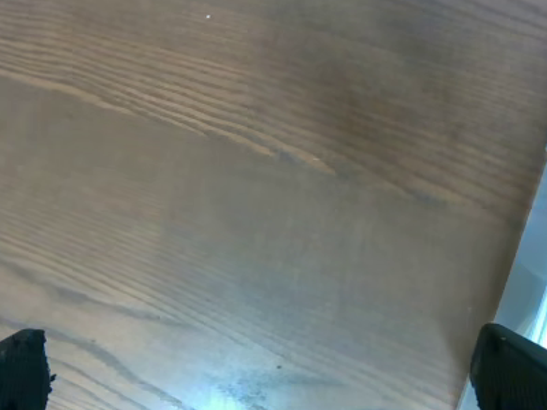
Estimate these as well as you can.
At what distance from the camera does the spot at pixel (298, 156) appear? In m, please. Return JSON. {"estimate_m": 0.443}
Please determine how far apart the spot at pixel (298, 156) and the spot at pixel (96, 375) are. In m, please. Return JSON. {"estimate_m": 0.289}
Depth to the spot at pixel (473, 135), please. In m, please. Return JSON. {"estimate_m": 0.435}
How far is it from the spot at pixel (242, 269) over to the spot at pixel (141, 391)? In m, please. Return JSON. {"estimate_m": 0.148}
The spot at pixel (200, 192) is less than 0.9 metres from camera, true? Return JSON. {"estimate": true}
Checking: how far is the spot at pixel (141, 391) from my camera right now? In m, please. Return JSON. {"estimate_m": 0.415}
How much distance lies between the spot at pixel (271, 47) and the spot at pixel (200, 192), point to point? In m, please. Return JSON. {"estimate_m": 0.171}
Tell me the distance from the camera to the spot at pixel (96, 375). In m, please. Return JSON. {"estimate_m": 0.420}
